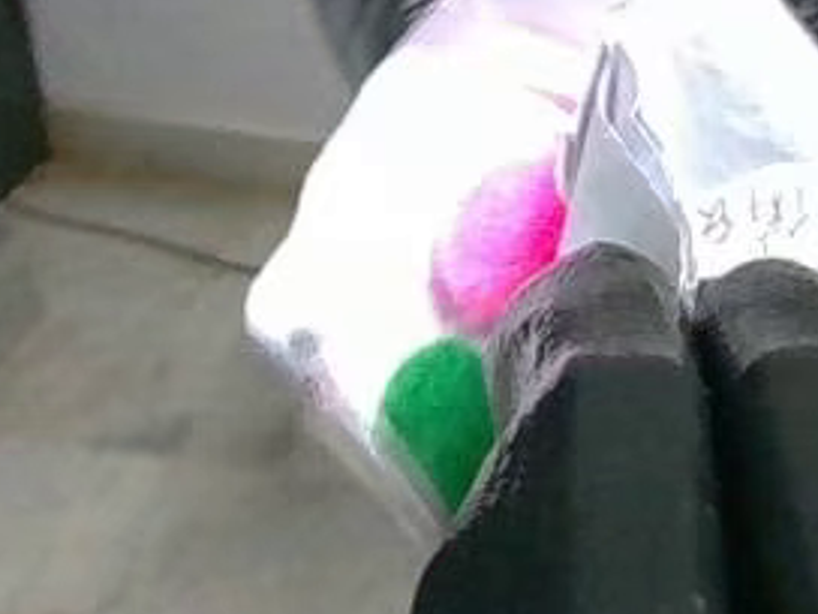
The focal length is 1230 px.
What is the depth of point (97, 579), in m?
1.00
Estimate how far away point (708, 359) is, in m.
0.09
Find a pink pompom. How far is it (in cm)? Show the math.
Location: (506, 230)
Endpoints: (438, 305), (554, 182)
Size in the image = √((554 - 438)² + (305 - 182)²) = 169 px
Physical size ≈ 1.8 cm
Distance = focal length · physical size / size in the image = 1230 · 1.8 / 169 = 13.1 cm
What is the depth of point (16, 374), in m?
1.19
